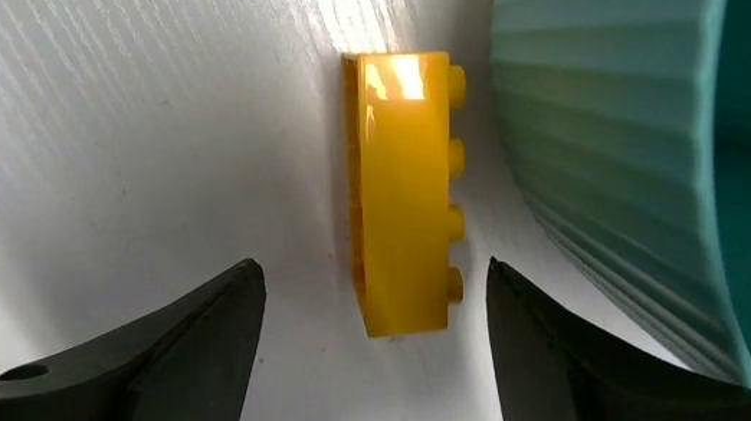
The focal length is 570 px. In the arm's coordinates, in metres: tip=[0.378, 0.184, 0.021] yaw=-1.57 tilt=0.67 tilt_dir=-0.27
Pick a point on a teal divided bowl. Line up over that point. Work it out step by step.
Teal divided bowl: at (676, 7)
Spot straight below the gripper: (373, 273)
Error right in the image: about 0.018 m
Error up in the image: about 0.059 m
Image right, in the arm's axes = (cos(yaw), sin(yaw)) = (cos(-1.57), sin(-1.57)) = (0.001, -1.000)
Image up, in the arm's axes = (-sin(yaw), cos(yaw)) = (1.000, 0.001)
Move = error right * image right + error up * image up = 0.018 * (0.001, -1.000) + 0.059 * (1.000, 0.001) = (0.059, -0.018) m
Target = tip + move = (0.378, 0.184) + (0.059, -0.018) = (0.437, 0.166) m
Distance to move = sqrt(0.059^2 + (-0.018)^2) = 0.062 m
Lined up to begin with (within 0.02 m)? 0.062 >= 0.02, so no
